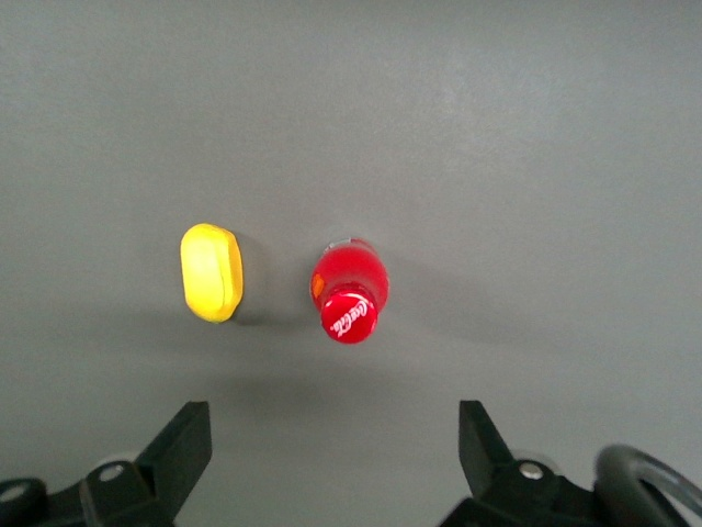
Query: Give a pixel on the coke bottle, and its distance along the optical axis in mm. Answer in JSON.
Result: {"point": [349, 292], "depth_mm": 193}
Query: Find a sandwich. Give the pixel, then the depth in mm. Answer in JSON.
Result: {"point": null, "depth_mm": null}
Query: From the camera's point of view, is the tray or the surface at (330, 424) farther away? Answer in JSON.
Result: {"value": null}
